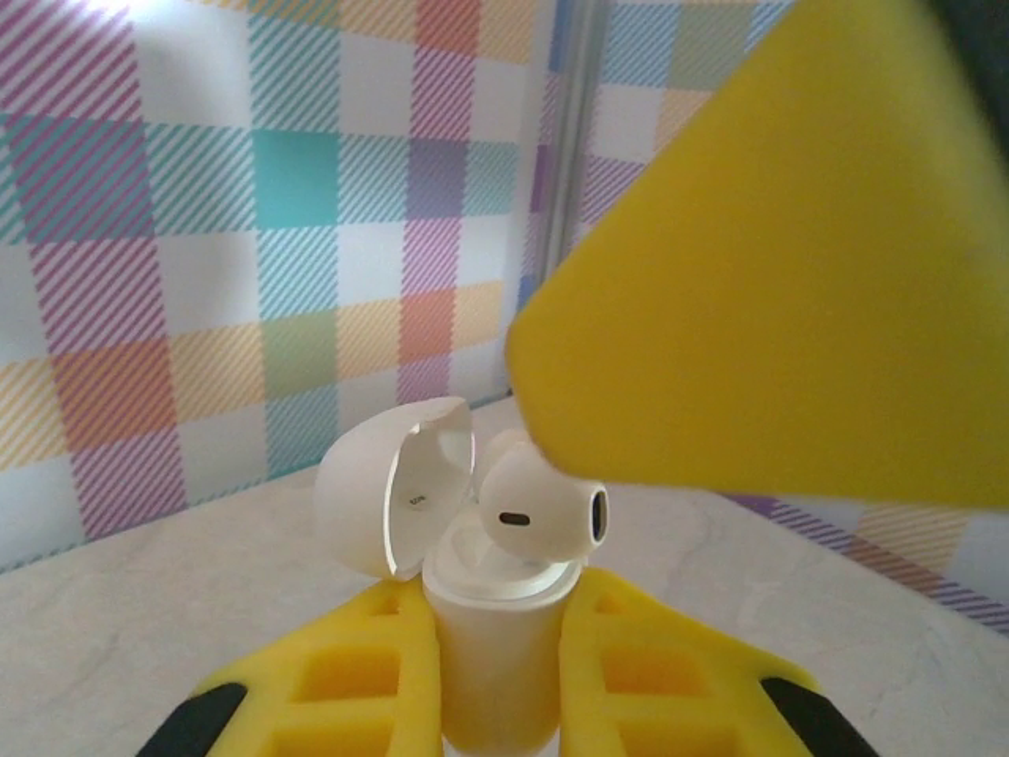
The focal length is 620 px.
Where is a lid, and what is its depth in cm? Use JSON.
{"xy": [394, 477], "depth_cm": 8.1}
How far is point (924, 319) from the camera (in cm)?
3.3
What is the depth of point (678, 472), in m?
0.046
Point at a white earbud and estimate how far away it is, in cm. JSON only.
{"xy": [541, 513], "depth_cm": 7.9}
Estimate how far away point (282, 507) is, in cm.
60.7
